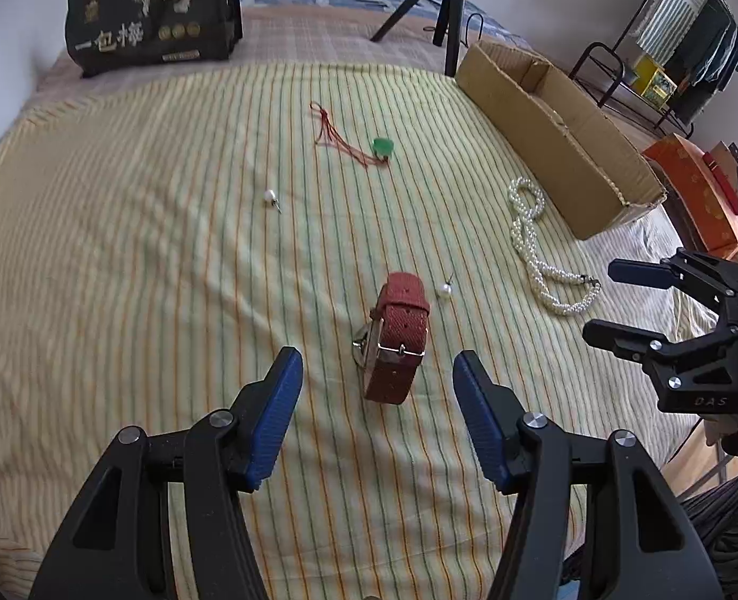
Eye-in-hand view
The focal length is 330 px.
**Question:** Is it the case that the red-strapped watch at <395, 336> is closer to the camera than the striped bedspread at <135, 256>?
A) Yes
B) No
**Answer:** A) Yes

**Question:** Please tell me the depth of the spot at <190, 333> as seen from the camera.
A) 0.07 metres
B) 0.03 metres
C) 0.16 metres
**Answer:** C) 0.16 metres

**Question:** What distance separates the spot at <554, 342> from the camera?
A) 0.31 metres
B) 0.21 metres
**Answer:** B) 0.21 metres

